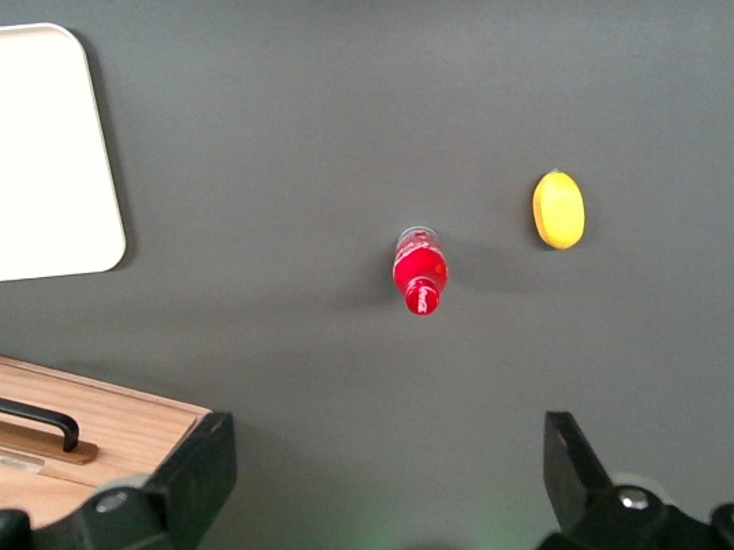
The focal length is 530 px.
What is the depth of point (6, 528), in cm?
9.3
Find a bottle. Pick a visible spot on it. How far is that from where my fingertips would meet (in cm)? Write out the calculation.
Where the fingertips would meet: pixel (383, 421), depth ≈ 15.5 cm
Bottle: pixel (420, 270), depth ≈ 44.9 cm
Ahead = object depth - fingertip depth = 44.9 - 15.5 = 29.4 cm
Right of the fingertips ≈ 1.3 cm
Down from the fingertips ≈ -2.8 cm
Distance = √(ahead² + right² + down²) = √(29.4² + 1.3² + (-2.8)²) = 29.6 cm
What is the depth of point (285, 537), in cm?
67.6
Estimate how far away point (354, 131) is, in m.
0.576
